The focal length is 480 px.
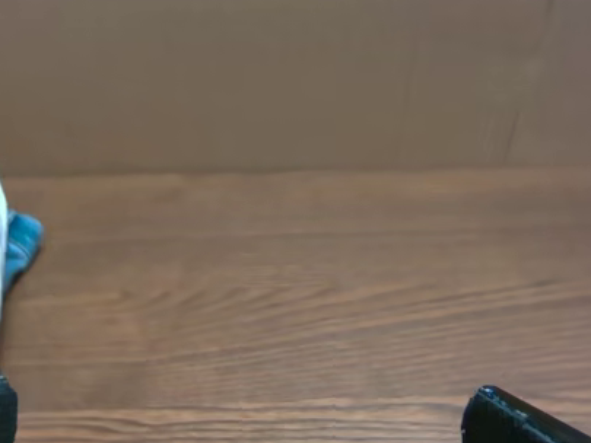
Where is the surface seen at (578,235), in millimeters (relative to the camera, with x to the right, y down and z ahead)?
(283, 14, 508)

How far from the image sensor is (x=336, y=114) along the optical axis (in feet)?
1.974

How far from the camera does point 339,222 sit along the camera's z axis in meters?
0.512

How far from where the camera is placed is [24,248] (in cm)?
39.6

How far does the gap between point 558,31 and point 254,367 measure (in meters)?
0.532

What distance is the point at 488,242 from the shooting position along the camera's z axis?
0.488 meters

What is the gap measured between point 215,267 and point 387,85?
32.2 centimetres

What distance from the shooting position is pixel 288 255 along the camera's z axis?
44.9 cm

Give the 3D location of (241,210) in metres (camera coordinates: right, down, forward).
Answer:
(-0.061, -0.012, 0.526)

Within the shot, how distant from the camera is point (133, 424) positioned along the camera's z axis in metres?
0.273

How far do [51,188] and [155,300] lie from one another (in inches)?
10.98

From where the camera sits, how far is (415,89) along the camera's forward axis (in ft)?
1.964

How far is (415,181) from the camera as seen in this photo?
0.612 metres

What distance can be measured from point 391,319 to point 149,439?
0.656 ft

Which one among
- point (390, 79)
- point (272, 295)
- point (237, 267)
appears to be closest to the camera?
point (272, 295)

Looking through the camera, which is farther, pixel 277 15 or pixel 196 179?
pixel 196 179

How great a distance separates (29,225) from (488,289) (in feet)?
1.349

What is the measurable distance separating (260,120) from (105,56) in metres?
0.197

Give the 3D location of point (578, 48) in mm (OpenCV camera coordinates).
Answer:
(332, -204, 600)

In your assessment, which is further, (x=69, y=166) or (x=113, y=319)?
(x=69, y=166)

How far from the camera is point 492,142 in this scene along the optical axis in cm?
64.8

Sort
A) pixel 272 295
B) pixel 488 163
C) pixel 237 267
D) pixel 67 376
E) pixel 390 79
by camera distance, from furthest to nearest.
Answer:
1. pixel 488 163
2. pixel 390 79
3. pixel 237 267
4. pixel 272 295
5. pixel 67 376

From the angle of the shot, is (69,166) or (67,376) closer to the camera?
(67,376)
